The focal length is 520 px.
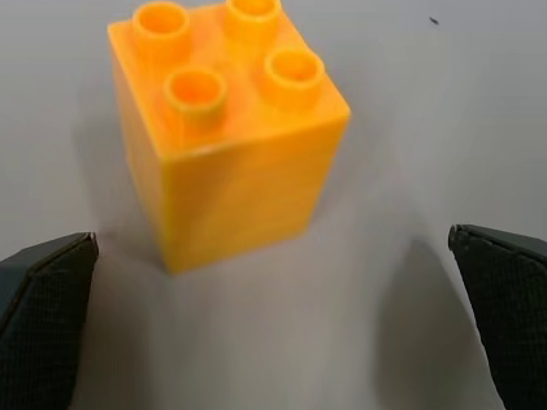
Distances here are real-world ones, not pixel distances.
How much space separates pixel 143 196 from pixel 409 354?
5.9 cm

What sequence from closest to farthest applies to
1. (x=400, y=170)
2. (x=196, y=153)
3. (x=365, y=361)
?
(x=196, y=153)
(x=365, y=361)
(x=400, y=170)

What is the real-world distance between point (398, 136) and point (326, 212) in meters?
0.03

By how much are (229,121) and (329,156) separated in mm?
20

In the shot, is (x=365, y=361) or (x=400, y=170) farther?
(x=400, y=170)

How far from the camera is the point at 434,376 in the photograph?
9.5 centimetres

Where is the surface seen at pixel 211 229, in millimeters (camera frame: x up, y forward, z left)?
(-4, 91, 11)

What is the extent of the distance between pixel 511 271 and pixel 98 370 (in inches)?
2.77

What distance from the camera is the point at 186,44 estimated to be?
0.08 metres

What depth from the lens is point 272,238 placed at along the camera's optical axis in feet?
0.34

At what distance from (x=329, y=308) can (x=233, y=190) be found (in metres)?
0.03

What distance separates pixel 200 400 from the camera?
87mm

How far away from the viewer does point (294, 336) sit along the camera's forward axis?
3.78 inches

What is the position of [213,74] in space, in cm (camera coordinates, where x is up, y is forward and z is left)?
(1.9, 7.6, 0.9)

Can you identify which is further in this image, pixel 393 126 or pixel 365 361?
pixel 393 126

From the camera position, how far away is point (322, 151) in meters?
0.09

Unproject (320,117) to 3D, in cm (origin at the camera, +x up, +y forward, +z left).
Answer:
(1.4, 8.1, -0.7)

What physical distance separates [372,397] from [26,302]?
0.06 m

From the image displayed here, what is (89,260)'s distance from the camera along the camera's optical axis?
0.09m

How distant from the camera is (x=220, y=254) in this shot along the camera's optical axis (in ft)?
0.33

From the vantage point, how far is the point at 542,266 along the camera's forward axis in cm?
7.5

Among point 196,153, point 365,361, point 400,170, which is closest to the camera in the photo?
point 196,153
